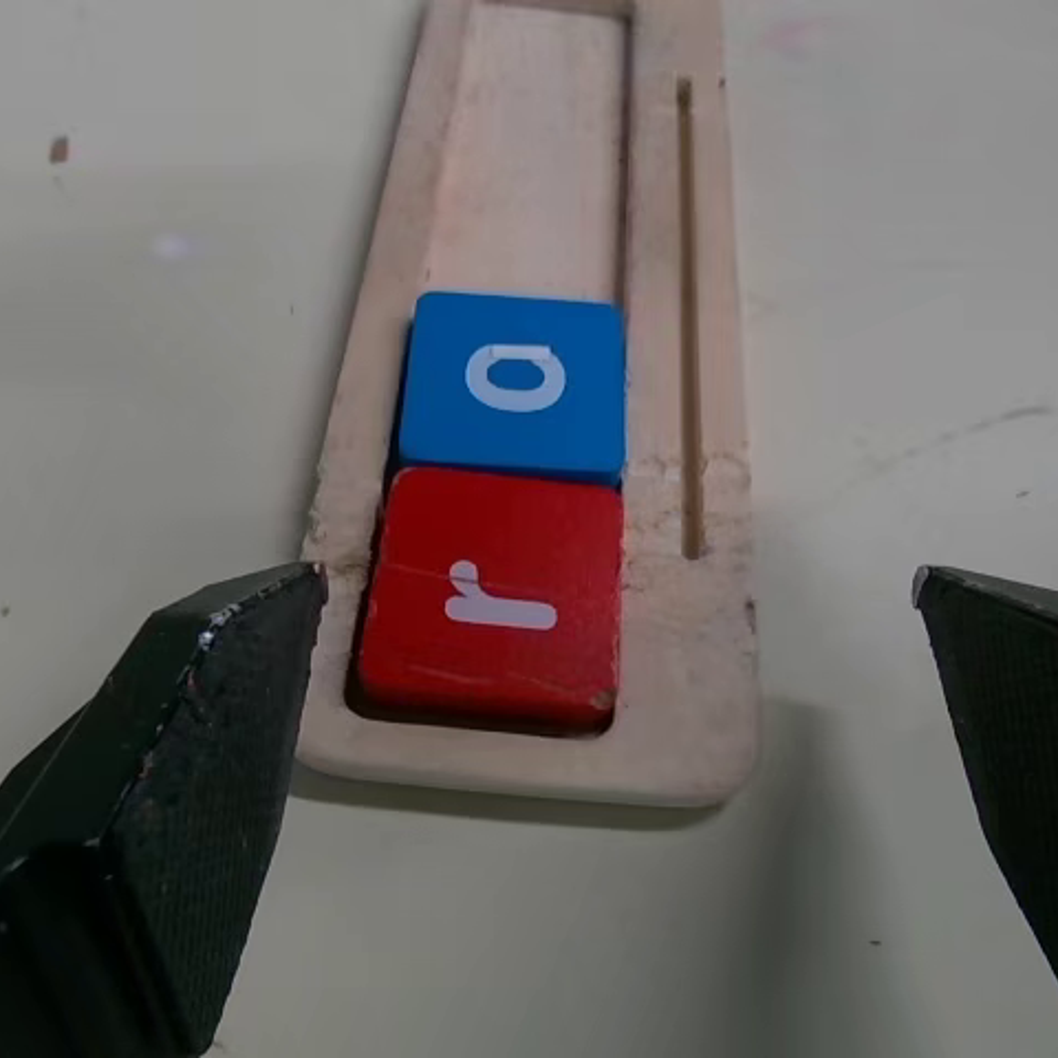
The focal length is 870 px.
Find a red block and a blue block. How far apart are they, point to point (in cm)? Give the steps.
Red block: at (492, 600), depth ≈ 10.7 cm
Blue block: at (512, 386), depth ≈ 12.2 cm
Gap across the image ≈ 2.9 cm
Depth gap = 12.2 - 10.7 = 1.5 cm
Distance = sqrt(gap across the image^2 + depth gap^2) = sqrt(2.9^2 + 1.5^2) = 3.3 cm
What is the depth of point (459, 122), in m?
0.165
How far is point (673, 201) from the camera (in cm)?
15.6
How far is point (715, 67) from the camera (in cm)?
17.5
